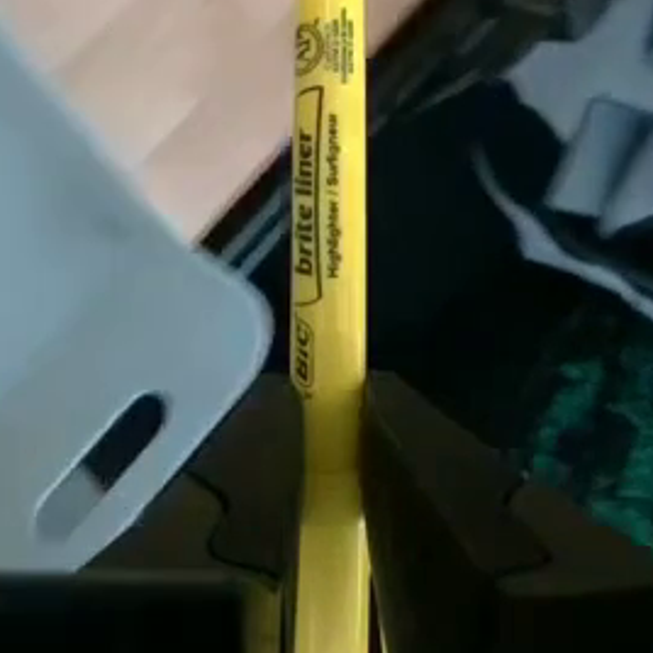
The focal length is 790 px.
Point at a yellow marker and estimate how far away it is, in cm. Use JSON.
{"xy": [322, 191], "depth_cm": 10.8}
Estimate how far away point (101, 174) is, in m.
0.285
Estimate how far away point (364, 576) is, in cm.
7.8
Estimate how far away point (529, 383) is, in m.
0.691
